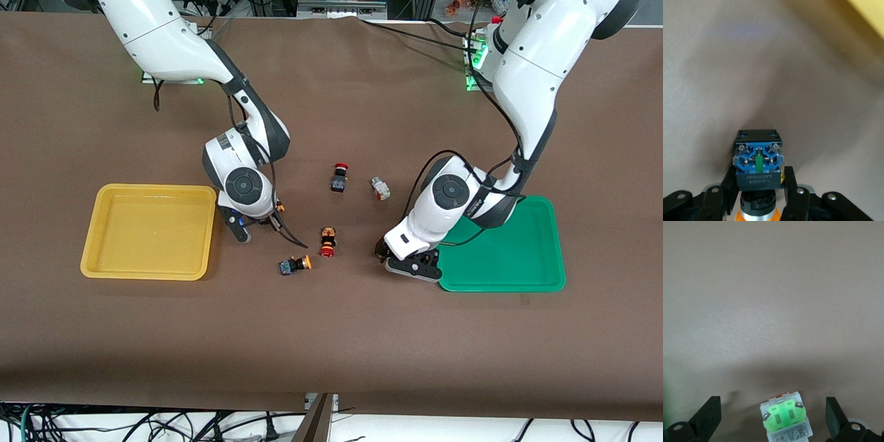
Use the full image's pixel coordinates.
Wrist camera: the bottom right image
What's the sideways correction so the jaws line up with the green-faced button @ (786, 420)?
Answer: 1.2 centimeters to the right.
